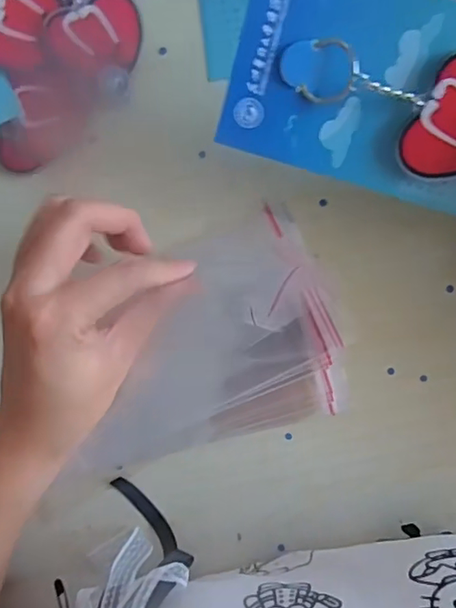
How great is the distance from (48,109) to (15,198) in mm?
52

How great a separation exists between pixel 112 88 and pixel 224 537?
0.261 meters

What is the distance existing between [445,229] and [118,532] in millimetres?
256

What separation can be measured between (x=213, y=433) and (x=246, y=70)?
7.64 inches

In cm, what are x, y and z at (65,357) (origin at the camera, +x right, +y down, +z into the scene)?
(-7.0, 2.4, 23.2)

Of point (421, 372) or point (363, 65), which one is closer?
point (363, 65)

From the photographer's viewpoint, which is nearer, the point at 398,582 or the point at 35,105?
the point at 398,582

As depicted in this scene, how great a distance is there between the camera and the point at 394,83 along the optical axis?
9.38 inches

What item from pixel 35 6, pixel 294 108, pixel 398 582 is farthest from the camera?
pixel 35 6

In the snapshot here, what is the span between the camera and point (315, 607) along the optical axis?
21.6cm

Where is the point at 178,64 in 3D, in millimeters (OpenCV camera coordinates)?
(-27, -129, 303)

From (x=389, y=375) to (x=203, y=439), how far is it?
115mm

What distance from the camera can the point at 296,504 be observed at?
30.8cm

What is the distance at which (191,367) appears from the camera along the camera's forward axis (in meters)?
0.319

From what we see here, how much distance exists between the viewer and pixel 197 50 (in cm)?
30.3

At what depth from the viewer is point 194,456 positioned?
0.315 m

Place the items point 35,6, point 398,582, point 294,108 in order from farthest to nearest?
point 35,6 > point 294,108 > point 398,582

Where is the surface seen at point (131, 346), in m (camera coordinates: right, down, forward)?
(-0.047, 0.022, 0.265)

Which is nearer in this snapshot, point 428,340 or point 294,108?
point 294,108

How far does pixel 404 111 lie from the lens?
0.239m

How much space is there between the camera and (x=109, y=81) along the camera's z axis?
0.299m

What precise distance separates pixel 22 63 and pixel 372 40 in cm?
17.9

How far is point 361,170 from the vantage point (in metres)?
0.250
